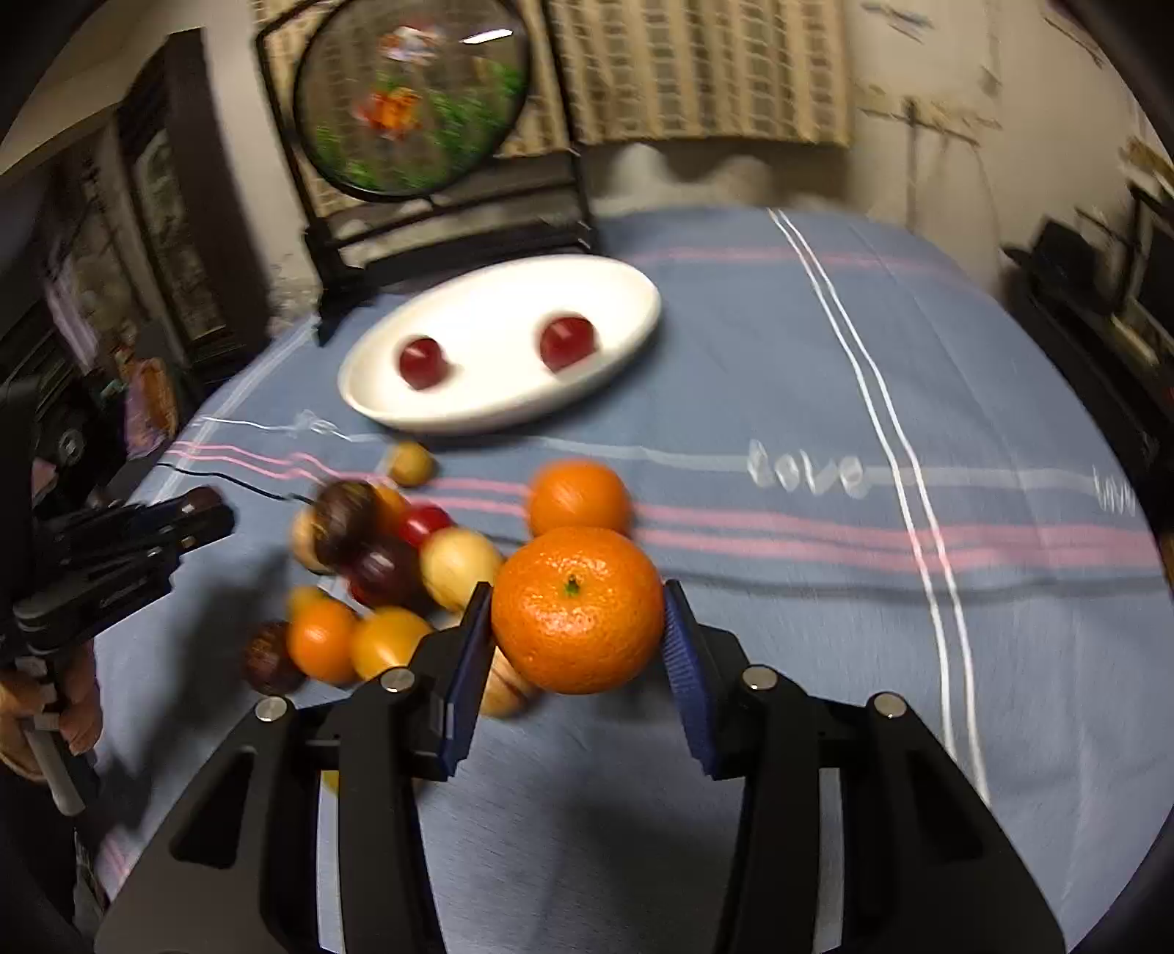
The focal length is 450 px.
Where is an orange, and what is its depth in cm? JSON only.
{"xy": [577, 614], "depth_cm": 9.3}
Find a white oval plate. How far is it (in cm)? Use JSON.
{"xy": [486, 316], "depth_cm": 39.5}
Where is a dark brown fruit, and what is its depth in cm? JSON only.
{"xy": [271, 671], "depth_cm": 16.4}
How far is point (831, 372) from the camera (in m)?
0.254
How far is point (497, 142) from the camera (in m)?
0.363
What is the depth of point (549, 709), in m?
0.159
